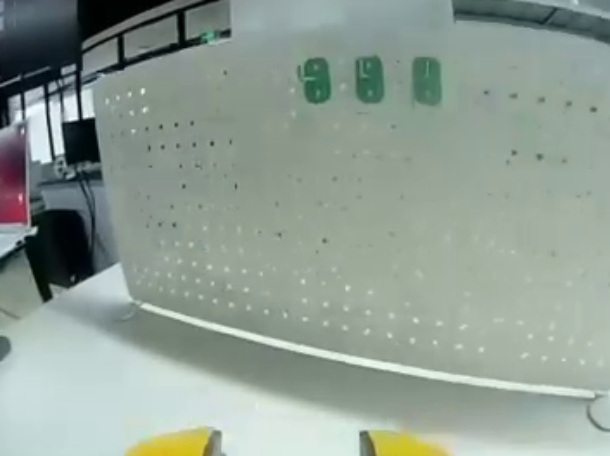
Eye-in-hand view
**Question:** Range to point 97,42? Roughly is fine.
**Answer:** 415 cm.

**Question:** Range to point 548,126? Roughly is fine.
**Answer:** 26 cm.

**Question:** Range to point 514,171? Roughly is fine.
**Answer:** 28 cm.

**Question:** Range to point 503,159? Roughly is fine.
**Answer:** 28 cm.

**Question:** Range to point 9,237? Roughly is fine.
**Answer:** 60 cm.

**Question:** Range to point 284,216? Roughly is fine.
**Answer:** 39 cm.

